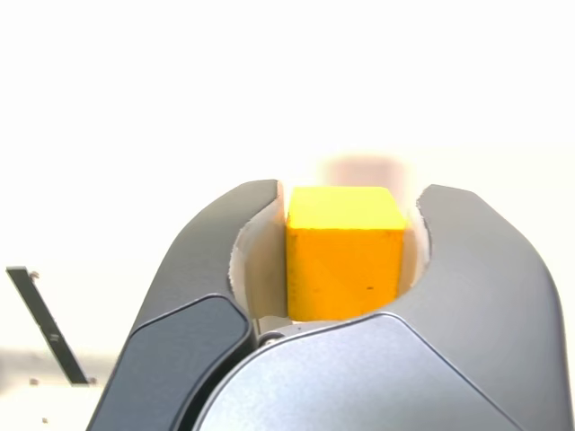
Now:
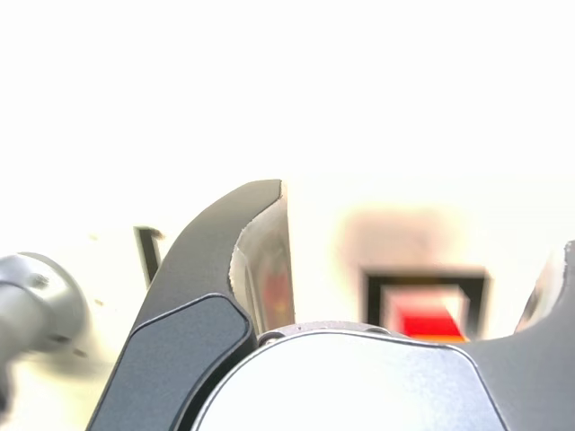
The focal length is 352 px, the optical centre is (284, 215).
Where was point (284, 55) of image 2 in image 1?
[108, 98]
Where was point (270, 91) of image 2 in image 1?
[103, 134]
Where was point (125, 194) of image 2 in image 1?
out of view
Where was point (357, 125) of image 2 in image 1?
[197, 166]
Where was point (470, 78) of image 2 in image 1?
[301, 119]
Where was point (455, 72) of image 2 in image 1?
[286, 113]
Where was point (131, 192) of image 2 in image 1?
out of view
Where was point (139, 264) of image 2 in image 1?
[15, 297]
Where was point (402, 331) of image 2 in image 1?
hidden
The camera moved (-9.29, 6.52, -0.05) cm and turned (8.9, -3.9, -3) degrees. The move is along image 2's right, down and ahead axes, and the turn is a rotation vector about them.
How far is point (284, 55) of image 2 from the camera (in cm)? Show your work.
In image 1: (108, 98)
Lens distortion: small
Without the rotation = (108, 98) rotated by (-8.9, 3.9, 3) degrees = (148, 151)
Shift in x = 148 - 284 = -136 px
Pixels from centre = 148 - 284 = -136 px
Depth = (focal length × move right - pixels from centre × move ahead) / shift = (352 × (-9.29) - (-136) × (-0.05)) / (-136) = (-3270.08 - 6.8) / (-136) = -3276.88 / (-136) = 24.1 cm
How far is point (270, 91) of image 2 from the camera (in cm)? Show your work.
In image 1: (103, 134)
Lens distortion: small
Without the rotation = (103, 134) rotated by (-8.9, 3.9, 3) degrees = (139, 183)
Shift in x = 139 - 270 = -131 px
Pixels from centre = 139 - 284 = -145 px
Depth = (focal length × move right - pixels from centre × move ahead) / shift = (352 × (-9.29) - (-145) × (-0.05)) / (-131) = (-3270.08 - 7.25) / (-131) = -3277.33 / (-131) = 25.0 cm
